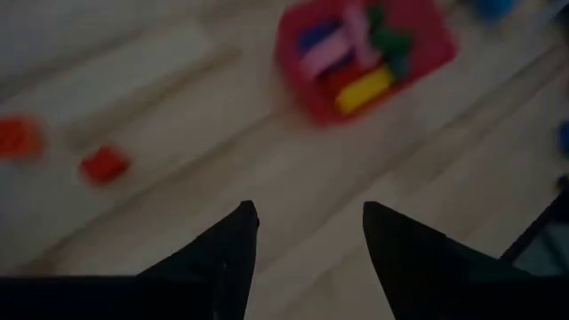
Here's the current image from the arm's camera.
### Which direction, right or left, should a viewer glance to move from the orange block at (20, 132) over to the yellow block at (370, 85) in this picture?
Right

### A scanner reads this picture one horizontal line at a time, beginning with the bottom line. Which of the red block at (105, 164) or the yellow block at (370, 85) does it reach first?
The red block

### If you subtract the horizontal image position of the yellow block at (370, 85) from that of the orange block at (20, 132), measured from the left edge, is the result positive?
No

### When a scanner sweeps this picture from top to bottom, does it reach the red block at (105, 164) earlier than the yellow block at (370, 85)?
No

